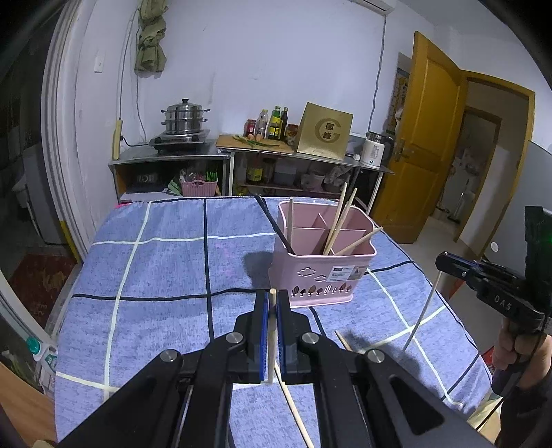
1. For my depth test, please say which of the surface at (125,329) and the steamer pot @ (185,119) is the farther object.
The steamer pot @ (185,119) is further.
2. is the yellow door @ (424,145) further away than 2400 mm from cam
Nope
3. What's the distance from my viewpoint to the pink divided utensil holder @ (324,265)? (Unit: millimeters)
I'd estimate 289 mm.
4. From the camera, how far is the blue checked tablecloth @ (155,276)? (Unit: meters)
The depth is 0.334 m.
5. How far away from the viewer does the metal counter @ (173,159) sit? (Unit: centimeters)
98.7 cm from the camera.
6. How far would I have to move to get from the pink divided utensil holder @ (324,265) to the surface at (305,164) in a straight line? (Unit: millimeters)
Best guess: 1451 mm.
